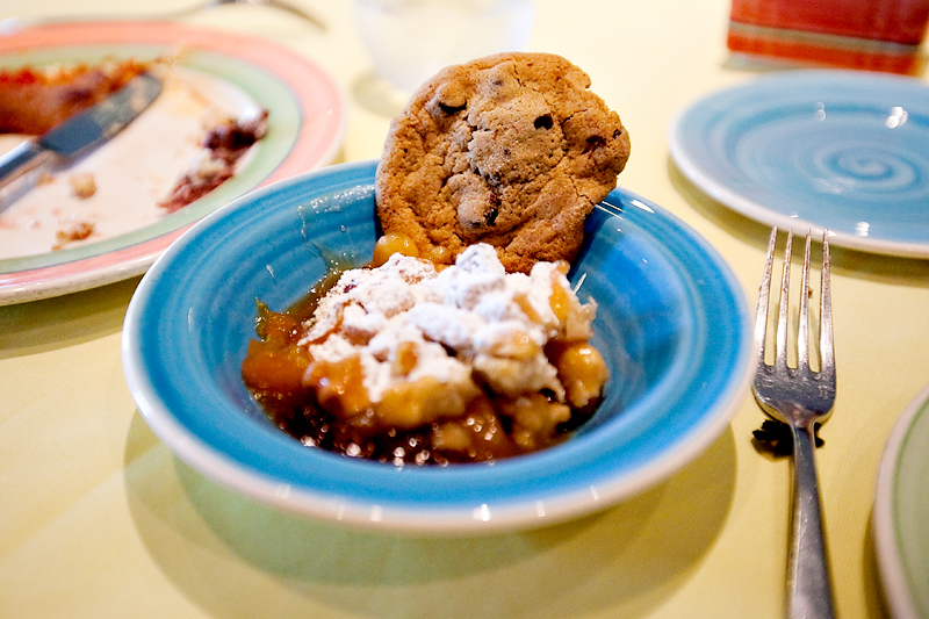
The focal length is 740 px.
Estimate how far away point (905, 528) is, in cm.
15.5
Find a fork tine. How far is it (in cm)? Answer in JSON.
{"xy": [826, 317], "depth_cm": 21.5}
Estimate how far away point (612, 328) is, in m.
0.215
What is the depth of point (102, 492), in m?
0.186
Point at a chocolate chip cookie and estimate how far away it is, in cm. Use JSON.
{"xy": [501, 160], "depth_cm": 22.4}
